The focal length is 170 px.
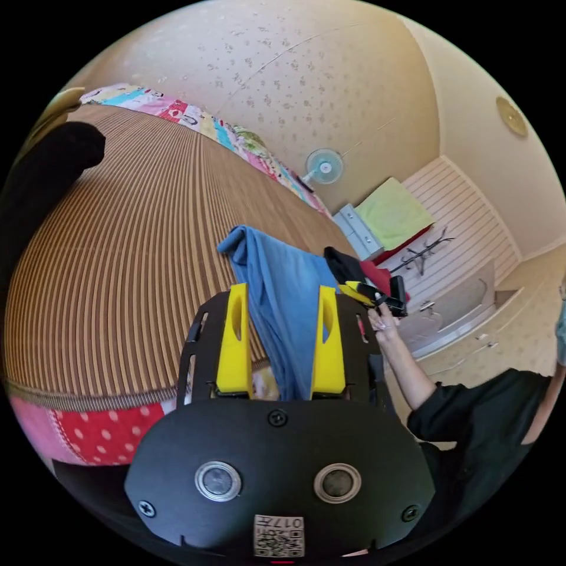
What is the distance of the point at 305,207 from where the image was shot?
95.9 centimetres

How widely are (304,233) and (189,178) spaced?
466 millimetres

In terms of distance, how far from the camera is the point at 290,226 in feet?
1.891

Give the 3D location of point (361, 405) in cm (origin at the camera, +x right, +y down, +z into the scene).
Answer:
(2.8, 4.3, 4.8)

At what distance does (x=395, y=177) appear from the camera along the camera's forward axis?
191.1 cm

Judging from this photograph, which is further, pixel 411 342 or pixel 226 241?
pixel 411 342

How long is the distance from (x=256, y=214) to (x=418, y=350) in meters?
2.916

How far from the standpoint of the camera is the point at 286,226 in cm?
54.2

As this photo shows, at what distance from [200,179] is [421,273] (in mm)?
2856

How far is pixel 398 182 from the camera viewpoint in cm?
181.1

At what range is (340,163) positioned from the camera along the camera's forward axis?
128.0 centimetres

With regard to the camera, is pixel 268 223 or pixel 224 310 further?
pixel 268 223

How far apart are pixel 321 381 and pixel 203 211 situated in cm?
32.1

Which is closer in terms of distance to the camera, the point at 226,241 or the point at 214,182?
the point at 226,241

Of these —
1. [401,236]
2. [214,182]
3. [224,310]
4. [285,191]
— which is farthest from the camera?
[401,236]

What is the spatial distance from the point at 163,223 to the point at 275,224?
1.104 ft

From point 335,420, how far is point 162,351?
0.155 m

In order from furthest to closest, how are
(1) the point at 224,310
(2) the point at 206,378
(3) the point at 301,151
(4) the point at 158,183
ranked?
(3) the point at 301,151 → (4) the point at 158,183 → (1) the point at 224,310 → (2) the point at 206,378

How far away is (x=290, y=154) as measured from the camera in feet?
4.504

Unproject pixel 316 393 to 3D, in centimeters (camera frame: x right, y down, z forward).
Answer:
(1.3, 4.3, 6.0)

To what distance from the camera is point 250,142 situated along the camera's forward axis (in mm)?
914

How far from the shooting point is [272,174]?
2.889ft

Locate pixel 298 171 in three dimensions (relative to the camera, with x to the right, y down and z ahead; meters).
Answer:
(0.153, -1.320, 1.598)
